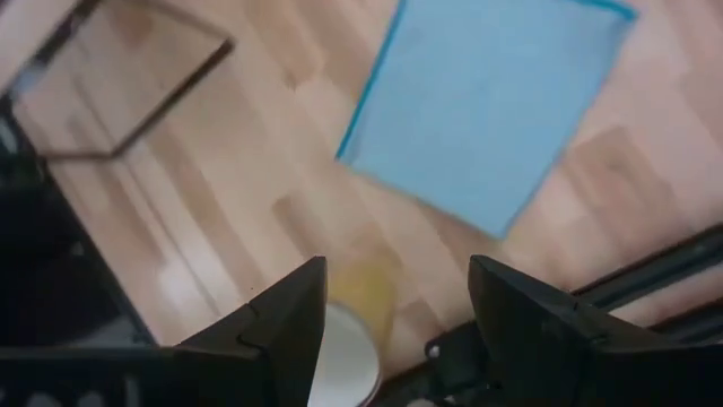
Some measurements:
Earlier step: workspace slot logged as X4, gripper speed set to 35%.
depth of the point seen at <343, 361> ~9.3 inches
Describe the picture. Black gripper fingers hover over a wood-patterned surface with a flat light-blue cloth, a round white and yellowish object, and dark frames and bars near the edges.
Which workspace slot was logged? The logged workspace slot was X4.
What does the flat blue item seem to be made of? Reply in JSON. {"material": "fabric"}
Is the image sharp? No, much of the image looks soft and blurry.
